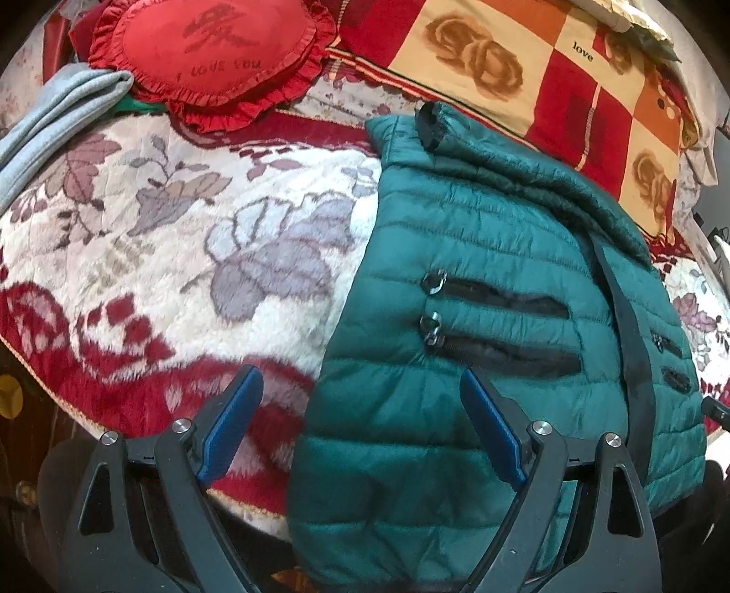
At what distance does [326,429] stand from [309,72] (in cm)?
51.4

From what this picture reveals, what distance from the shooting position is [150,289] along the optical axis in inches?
6.80

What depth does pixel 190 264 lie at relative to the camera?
18.8 cm

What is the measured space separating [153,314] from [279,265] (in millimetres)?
102

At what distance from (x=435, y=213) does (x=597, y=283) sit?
0.162 metres

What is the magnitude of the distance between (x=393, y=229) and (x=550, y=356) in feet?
0.432

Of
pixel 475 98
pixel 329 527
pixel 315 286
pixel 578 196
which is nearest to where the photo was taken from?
pixel 329 527

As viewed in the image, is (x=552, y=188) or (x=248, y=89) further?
(x=248, y=89)

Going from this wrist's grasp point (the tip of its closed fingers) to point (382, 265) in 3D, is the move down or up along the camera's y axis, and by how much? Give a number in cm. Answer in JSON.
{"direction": "up", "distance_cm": 5.5}

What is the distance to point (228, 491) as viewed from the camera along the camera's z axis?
11.8cm

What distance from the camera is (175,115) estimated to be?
285 mm

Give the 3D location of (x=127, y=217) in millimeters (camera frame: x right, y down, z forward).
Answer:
(-265, -92, 226)

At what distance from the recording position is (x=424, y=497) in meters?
0.103

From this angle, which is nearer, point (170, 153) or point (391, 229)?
point (391, 229)

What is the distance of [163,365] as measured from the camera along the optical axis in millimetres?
145

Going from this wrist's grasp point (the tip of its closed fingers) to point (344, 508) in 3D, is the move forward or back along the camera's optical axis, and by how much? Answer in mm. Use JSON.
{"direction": "back", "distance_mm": 30}

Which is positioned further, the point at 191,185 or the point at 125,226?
the point at 191,185

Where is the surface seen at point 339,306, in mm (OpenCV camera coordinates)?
(-14, 5, 171)

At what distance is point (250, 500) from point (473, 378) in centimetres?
13.3

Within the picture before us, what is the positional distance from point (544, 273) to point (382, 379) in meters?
0.149

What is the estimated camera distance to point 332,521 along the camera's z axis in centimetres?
9.7

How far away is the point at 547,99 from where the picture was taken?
1.131 ft

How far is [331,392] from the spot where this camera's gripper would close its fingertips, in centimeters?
1.7

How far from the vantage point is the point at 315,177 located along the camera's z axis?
264 millimetres

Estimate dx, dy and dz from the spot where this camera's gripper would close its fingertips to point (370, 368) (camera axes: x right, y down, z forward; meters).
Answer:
(0.004, -0.001, 0.001)

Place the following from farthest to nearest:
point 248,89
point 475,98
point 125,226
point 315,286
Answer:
point 475,98, point 248,89, point 125,226, point 315,286

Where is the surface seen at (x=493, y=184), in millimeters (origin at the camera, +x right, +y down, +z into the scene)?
(136, -118, 249)
